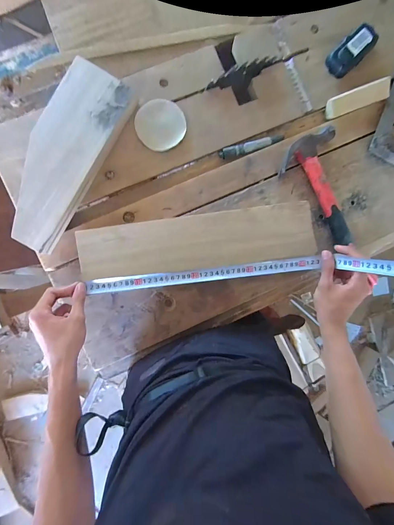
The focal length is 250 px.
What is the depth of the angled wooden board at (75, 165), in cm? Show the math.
Edges: (108, 72), (14, 239)
Real span ≈ 34.2 cm
Apparent span = √((108 - 14)² + (239 - 72)²) = 192 px
Distance from the camera = focal length × real span / apparent span = 250 × 34.2 / 192 = 44.5 cm
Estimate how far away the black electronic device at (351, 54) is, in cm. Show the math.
Edges: (373, 28), (329, 73)
Real span ≈ 12.4 cm
Apparent span = √((373 - 329)² + (73 - 28)²) = 63 px
Distance from the camera = focal length × real span / apparent span = 250 × 12.4 / 63 = 49.2 cm
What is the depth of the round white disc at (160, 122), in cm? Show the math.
Edges: (160, 98), (160, 152)
Real span ≈ 10.1 cm
Apparent span = 152 - 98 = 54 px
Distance from the camera = focal length × real span / apparent span = 250 × 10.1 / 54 = 46.8 cm
